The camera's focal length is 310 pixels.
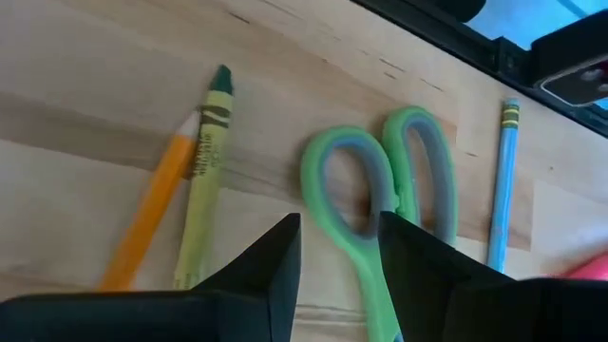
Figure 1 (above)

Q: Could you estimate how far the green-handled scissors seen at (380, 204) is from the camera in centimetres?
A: 13.2 cm
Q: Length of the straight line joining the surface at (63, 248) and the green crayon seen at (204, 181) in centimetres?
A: 4.4 cm
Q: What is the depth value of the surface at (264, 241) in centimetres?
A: 8.1 cm
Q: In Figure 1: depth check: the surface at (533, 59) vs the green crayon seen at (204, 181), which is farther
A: The surface at (533, 59)
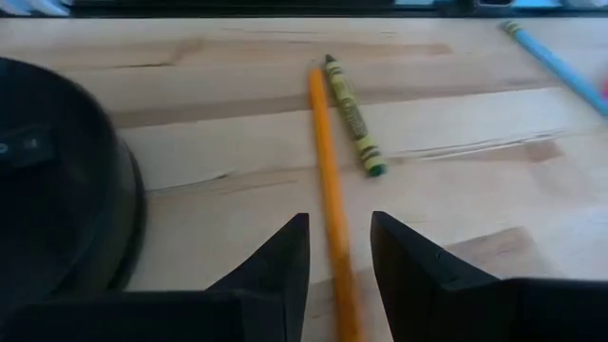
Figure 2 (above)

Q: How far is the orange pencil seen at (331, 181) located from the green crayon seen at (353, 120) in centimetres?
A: 4.4 cm
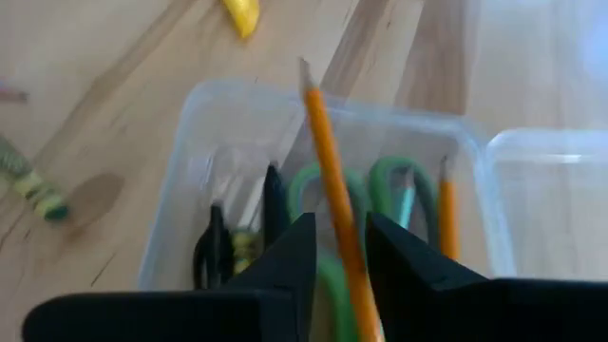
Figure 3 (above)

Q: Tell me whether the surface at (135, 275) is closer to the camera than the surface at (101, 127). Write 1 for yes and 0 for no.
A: 1
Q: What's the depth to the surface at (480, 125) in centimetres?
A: 19.8 cm
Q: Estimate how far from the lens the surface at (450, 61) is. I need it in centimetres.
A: 21.6 cm
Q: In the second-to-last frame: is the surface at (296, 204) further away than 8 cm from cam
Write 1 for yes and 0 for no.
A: 1
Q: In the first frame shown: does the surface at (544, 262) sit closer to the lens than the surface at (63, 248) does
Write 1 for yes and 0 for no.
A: 0
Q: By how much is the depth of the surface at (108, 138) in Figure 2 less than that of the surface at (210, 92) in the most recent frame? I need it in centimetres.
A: 5.7 cm
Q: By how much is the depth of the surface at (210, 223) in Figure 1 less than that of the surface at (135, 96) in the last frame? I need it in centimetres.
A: 4.8 cm
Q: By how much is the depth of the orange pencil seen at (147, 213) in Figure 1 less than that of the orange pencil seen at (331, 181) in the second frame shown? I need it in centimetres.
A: 5.1 cm
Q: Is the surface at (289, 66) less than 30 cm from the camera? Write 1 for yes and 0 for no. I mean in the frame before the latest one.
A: 1
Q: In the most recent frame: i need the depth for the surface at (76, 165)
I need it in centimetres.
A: 13.3 cm
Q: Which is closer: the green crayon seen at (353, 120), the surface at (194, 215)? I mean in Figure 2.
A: The surface at (194, 215)
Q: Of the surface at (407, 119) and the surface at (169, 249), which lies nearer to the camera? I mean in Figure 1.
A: The surface at (169, 249)
